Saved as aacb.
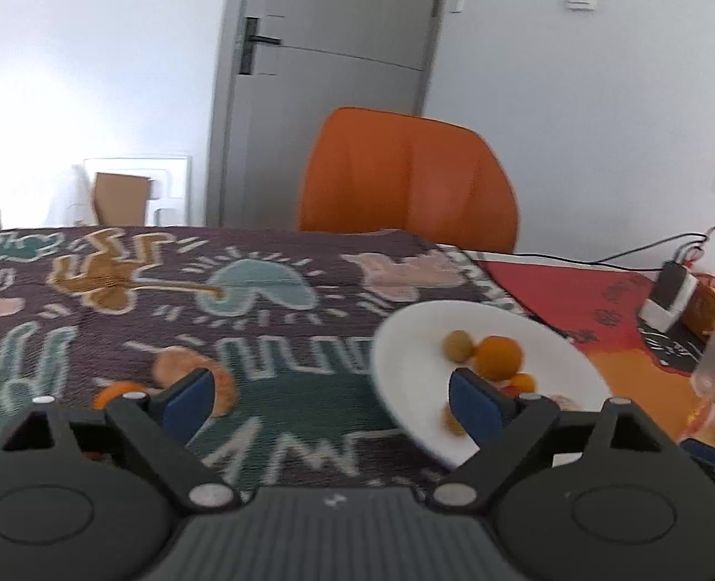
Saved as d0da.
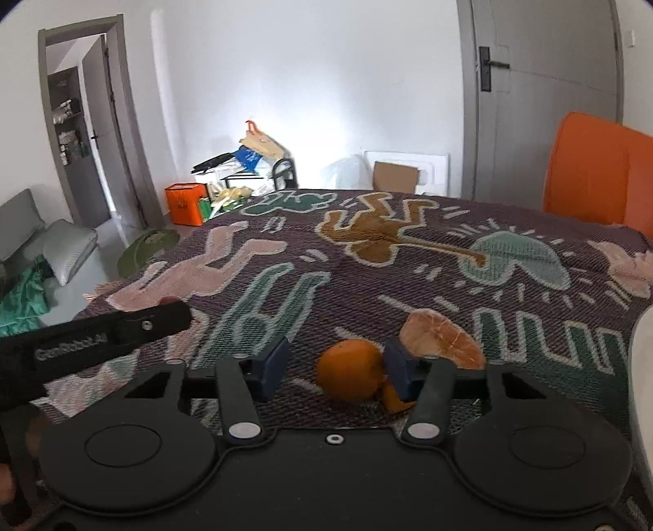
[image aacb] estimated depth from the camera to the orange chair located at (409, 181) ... 83 cm
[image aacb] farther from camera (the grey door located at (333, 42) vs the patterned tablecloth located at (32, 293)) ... the grey door
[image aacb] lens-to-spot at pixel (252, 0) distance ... 126 cm
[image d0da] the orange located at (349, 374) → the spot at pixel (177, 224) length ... 266 cm
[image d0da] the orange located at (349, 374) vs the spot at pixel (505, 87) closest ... the orange located at (349, 374)
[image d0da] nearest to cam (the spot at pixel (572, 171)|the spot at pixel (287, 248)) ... the spot at pixel (287, 248)
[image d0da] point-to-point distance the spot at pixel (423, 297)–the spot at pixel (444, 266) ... 5 cm
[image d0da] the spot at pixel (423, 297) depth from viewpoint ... 23 cm
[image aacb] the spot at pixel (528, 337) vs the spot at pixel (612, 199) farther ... the spot at pixel (612, 199)
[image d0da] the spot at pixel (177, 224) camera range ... 238 cm
